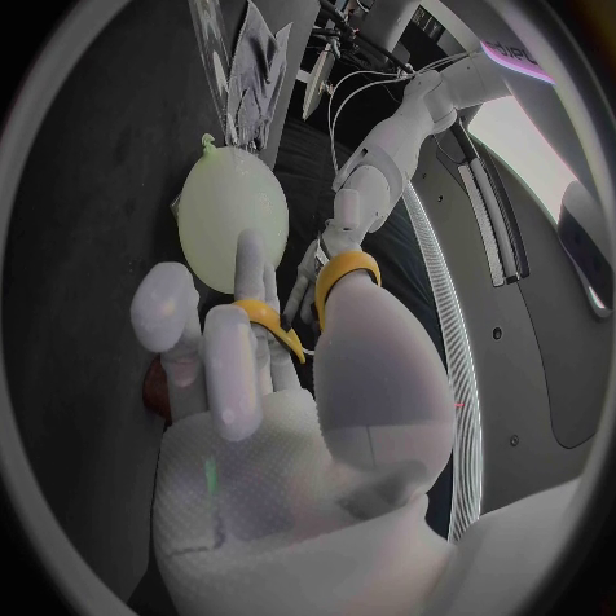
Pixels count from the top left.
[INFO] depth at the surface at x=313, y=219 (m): 1.141
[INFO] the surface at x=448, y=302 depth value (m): 1.331
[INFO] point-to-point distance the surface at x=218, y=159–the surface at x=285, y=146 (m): 1.725
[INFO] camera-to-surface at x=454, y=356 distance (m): 1.172
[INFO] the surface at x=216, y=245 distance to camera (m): 0.170
